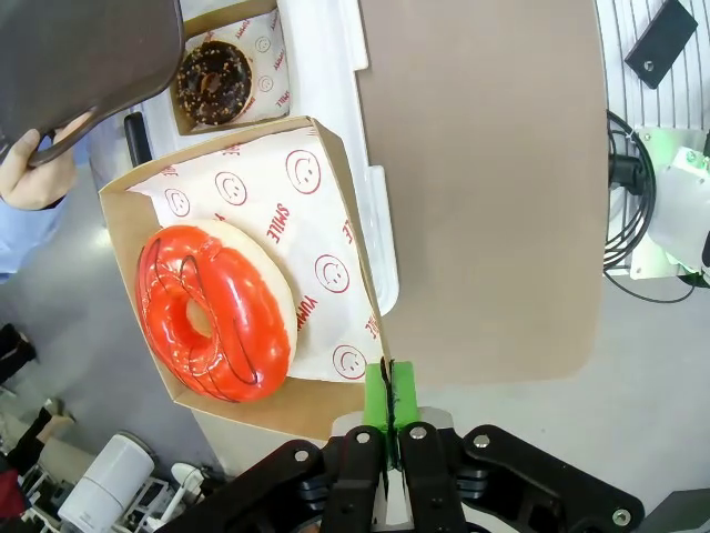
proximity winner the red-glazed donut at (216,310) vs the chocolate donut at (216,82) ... the red-glazed donut
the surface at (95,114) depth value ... 8.6 inches
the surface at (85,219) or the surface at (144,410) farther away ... the surface at (144,410)
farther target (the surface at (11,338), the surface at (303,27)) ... the surface at (11,338)
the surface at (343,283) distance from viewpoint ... 6.5 inches
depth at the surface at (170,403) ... 85.4 inches
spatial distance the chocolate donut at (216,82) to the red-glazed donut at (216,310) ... 12.8 inches
